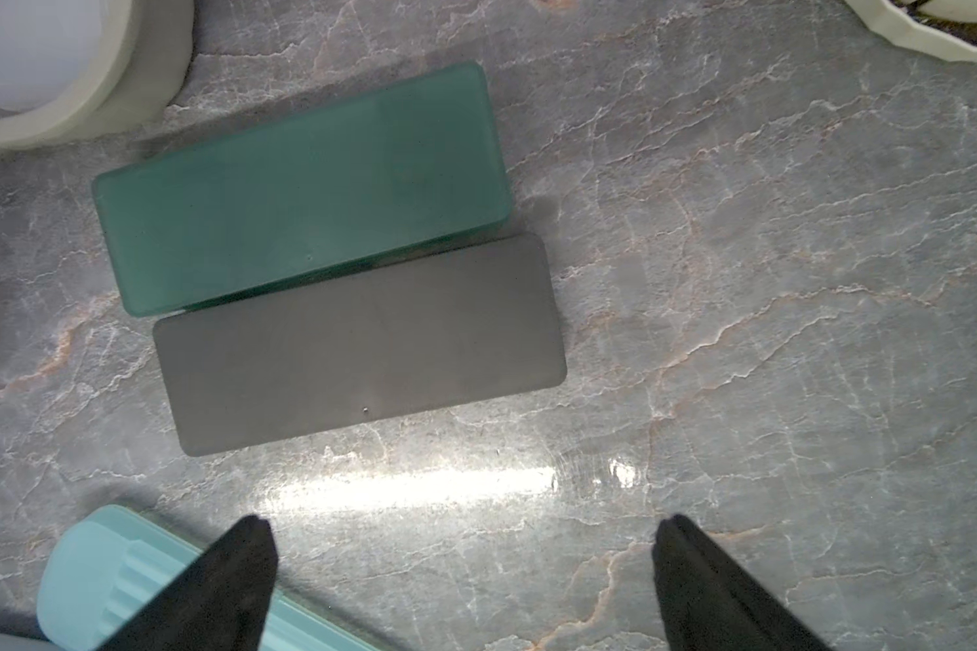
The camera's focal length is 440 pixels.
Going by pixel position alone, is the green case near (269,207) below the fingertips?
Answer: No.
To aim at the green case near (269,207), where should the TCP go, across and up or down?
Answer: About 8.7 centimetres left and 3.2 centimetres up.
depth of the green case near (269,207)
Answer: Estimated at 20.1 centimetres.
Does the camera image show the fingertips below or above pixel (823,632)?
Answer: In the camera image, the fingertips are above pixel (823,632).
